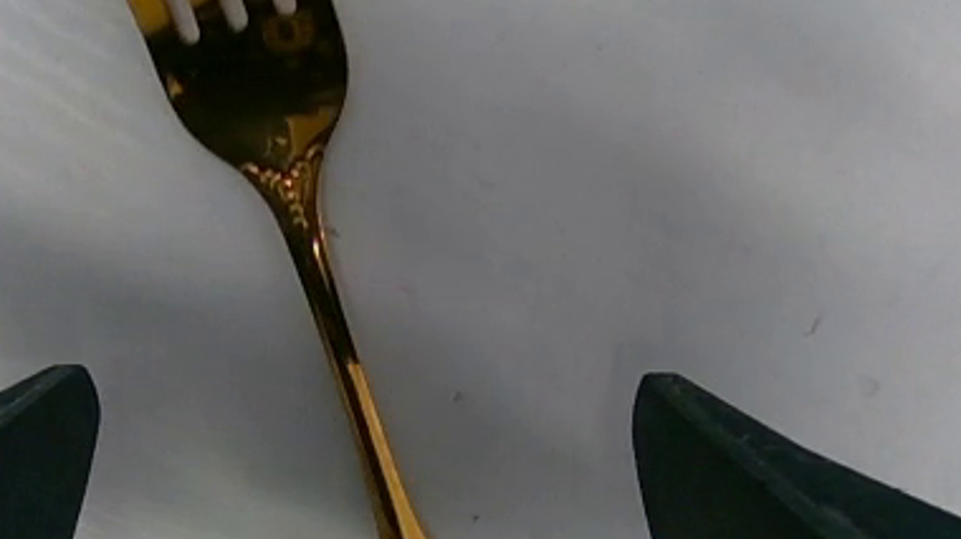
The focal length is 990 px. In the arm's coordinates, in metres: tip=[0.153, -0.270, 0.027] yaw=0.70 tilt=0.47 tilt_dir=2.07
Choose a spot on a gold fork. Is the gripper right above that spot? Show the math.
Gold fork: pixel (322, 264)
Going straight down, the gripper lands at: (358, 363)
Gap right in the picture ≈ -0.005 m
Gap up in the picture ≈ 0.017 m
Picture right, in the arm's axes = (cos(yaw), sin(yaw)) = (cos(0.70), sin(0.70)) = (0.765, 0.644)
Picture up, in the arm's axes = (-sin(yaw), cos(yaw)) = (-0.644, 0.765)
Move = gap right · picture right + gap up · picture up = -0.005 · (0.765, 0.644) + 0.017 · (-0.644, 0.765) = (-0.015, 0.010) m
Target = tip + move = (0.153, -0.270) + (-0.015, 0.010) = (0.138, -0.260) m
Length of the move = √((-0.015)² + 0.010²) = 0.018 m
Lined up (within 0.02 m)? 0.018 < 0.02, so yes
